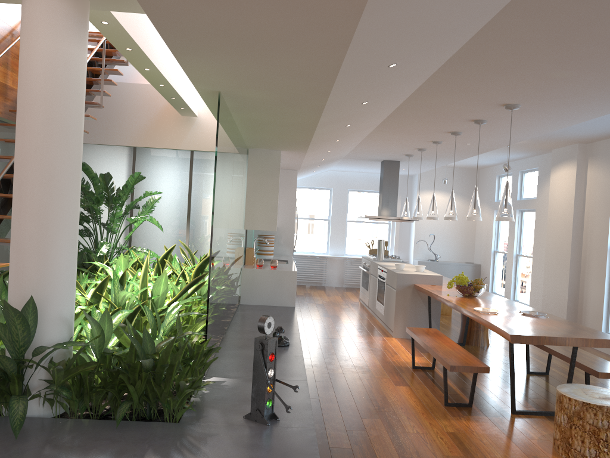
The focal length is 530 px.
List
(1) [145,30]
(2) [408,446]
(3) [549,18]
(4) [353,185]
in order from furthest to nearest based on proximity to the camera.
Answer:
(4) [353,185] → (1) [145,30] → (2) [408,446] → (3) [549,18]

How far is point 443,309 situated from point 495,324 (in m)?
4.59

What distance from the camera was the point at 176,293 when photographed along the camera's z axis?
439 cm

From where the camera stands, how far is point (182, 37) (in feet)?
8.05

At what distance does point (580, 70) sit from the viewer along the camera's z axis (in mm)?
3430

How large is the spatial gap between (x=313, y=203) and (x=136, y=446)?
31.0ft

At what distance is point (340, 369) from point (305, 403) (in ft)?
6.99

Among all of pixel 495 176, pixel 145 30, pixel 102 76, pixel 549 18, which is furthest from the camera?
pixel 495 176

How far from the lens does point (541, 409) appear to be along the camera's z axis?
4352 mm

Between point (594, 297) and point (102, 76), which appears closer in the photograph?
point (102, 76)

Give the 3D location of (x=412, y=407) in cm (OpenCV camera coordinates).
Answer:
(86, 143, 425)

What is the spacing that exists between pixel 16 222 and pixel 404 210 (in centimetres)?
617

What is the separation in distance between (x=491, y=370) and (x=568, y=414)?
2086 millimetres

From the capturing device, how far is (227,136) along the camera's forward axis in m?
4.05

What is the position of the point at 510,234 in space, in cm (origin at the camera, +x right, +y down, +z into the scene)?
(370, 9, 949)

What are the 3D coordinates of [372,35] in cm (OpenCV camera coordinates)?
(30, -87, 238)

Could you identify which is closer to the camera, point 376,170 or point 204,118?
point 204,118

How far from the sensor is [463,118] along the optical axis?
519 cm

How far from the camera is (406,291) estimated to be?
6.77 meters

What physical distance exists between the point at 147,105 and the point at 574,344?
5.62 meters

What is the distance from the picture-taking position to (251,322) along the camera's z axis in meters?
5.40

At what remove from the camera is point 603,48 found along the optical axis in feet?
9.85

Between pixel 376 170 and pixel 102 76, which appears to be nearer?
pixel 102 76
